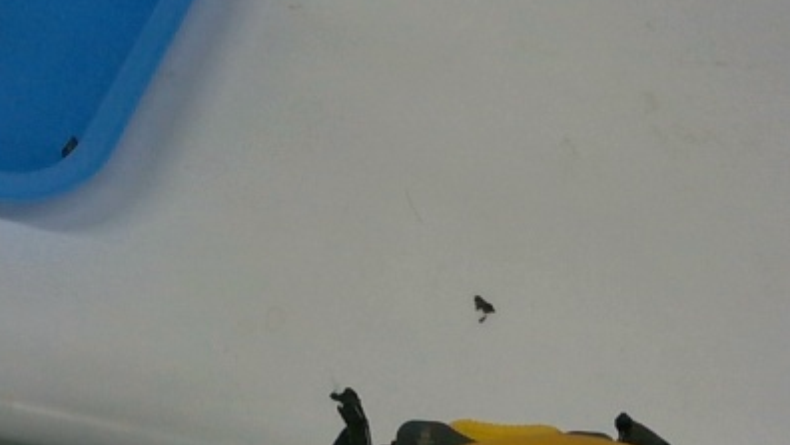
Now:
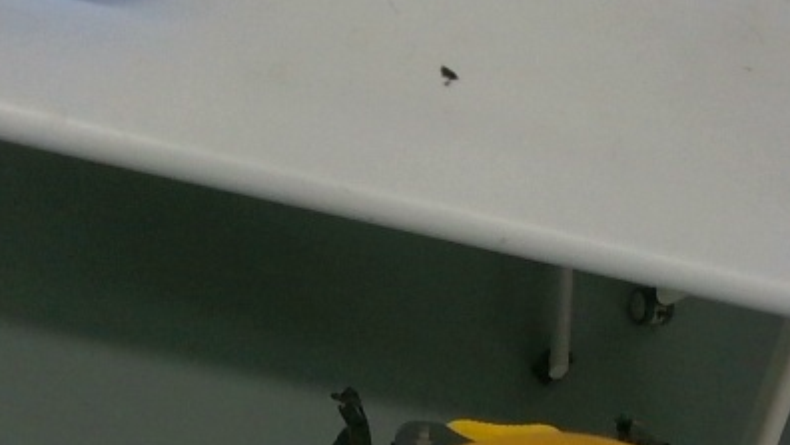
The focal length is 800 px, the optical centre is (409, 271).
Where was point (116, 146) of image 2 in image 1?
[77, 441]
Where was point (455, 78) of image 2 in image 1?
[492, 311]
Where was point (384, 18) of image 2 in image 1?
[405, 229]
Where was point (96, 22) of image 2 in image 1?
[56, 261]
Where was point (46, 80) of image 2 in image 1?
out of view
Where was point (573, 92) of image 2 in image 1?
[631, 317]
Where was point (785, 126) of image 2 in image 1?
out of view
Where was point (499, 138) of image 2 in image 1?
[546, 393]
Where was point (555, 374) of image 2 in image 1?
out of view
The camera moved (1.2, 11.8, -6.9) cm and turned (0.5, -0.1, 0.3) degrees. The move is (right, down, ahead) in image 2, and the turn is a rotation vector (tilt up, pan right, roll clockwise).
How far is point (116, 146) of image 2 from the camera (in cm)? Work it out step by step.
Same point in image 1: (77, 441)
Lens distortion: small
Without the rotation = (77, 441) rotated by (-0.5, 0.1, -0.3) degrees = (79, 450)
Parallax in y = 450 - 146 = 304 px
Pixels from centre = 450 - 271 = 179 px
Depth = (focal length * move down - pixels from centre * move ahead) / parallax = (800 * 11.8 - 179 * (-6.9)) / 304 = (9440 - (-1235.1)) / 304 = 10675.1 / 304 = 35.1 cm
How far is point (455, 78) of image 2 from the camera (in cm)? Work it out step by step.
Same point in image 1: (492, 311)
Lens distortion: small
Without the rotation = (492, 311) rotated by (-0.5, 0.1, -0.3) degrees = (494, 318)
Parallax in y = 318 - 78 = 240 px
Pixels from centre = 318 - 271 = 47 px
Depth = (focal length * move down - pixels from centre * move ahead) / parallax = (800 * 11.8 - 47 * (-6.9)) / 240 = (9440 - (-324.3)) / 240 = 9764.3 / 240 = 40.7 cm
